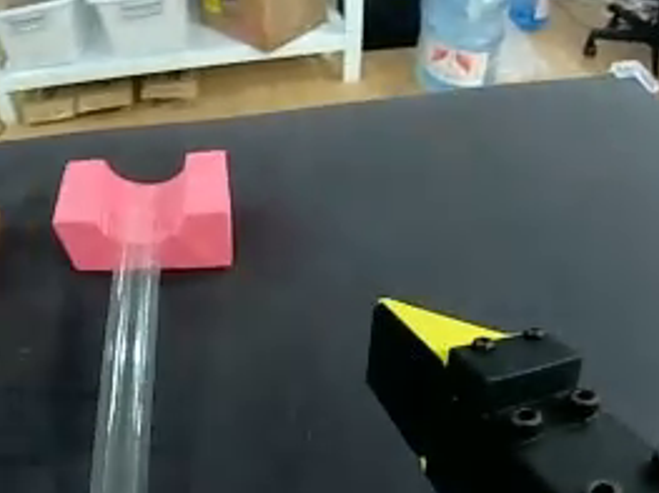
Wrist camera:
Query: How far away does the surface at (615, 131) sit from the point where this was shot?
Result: It's 0.338 m away.
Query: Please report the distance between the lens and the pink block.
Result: That's 0.240 m.
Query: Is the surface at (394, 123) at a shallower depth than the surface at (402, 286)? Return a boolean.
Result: False
